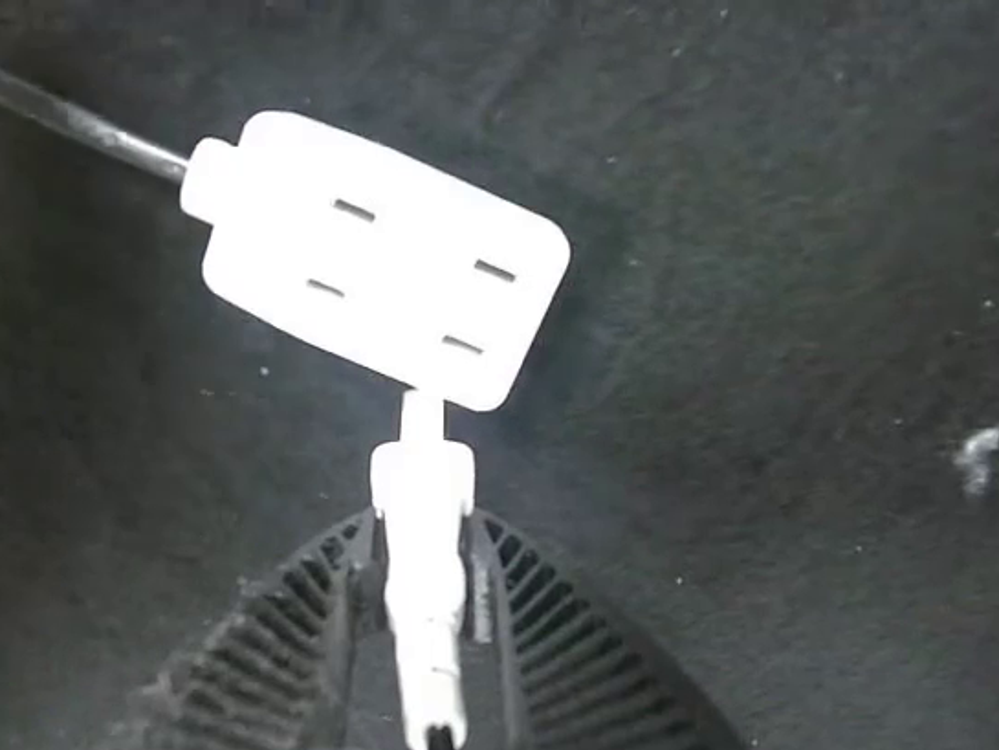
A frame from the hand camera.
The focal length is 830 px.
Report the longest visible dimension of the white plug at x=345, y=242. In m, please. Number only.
0.056
